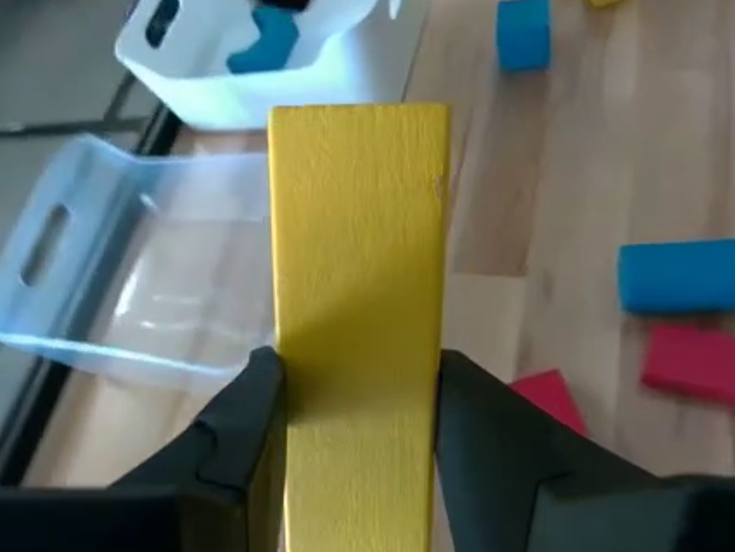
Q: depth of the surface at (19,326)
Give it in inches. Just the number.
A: 12.3
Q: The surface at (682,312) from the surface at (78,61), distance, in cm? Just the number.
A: 266.4
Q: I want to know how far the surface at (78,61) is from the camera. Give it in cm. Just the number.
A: 232.4
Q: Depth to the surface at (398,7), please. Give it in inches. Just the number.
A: 13.9
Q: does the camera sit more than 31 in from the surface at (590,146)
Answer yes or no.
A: no
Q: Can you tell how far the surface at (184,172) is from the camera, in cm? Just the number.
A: 36.3
